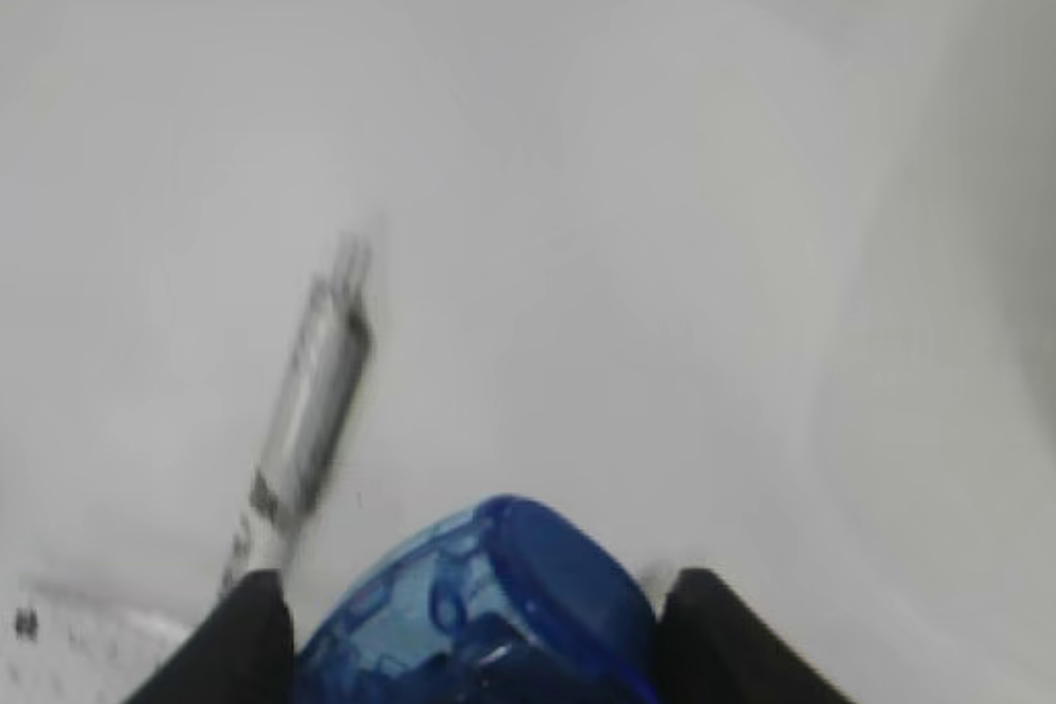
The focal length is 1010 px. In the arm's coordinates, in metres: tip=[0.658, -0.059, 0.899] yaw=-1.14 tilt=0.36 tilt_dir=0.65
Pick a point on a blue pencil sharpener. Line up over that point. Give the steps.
Blue pencil sharpener: pixel (485, 672)
Spot straight below the gripper: (473, 598)
Gap right in the picture ≈ 0.002 m
Gap up in the picture ≈ -0.002 m
Picture right, in the arm's axes = (cos(yaw), sin(yaw)) = (cos(-1.14), sin(-1.14)) = (0.418, -0.909)
Picture up, in the arm's axes = (-sin(yaw), cos(yaw)) = (0.909, 0.418)
Move = gap right × picture right + gap up × picture up = 0.002 × (0.418, -0.909) + (-0.002) × (0.909, 0.418) = (-0.001, -0.003) m
Target = tip + move = (0.658, -0.059) + (-0.001, -0.003) = (0.657, -0.062) m
Length of the move = √((-0.001)² + (-0.003)²) = 0.003 m
Lined up to begin with (within 0.02 m)? 0.003 < 0.02, so yes
